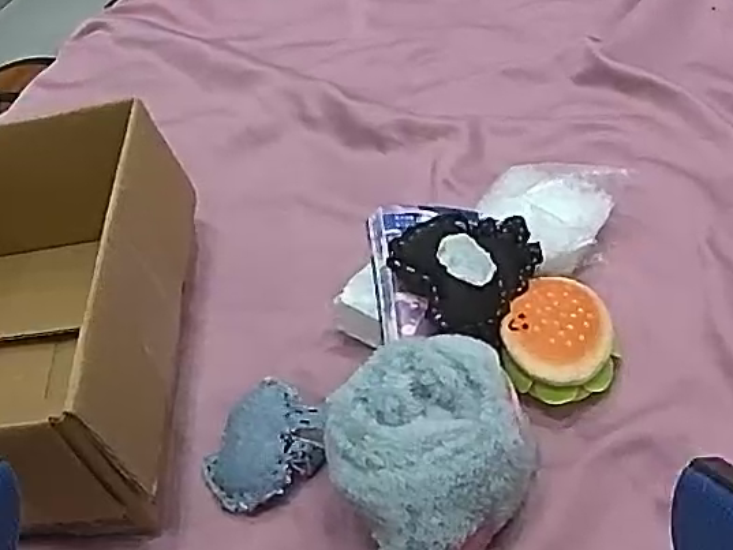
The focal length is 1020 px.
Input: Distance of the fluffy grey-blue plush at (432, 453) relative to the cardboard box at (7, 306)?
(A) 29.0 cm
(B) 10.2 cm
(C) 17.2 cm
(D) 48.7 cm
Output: A
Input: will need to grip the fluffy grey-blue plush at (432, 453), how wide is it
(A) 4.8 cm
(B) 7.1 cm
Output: B
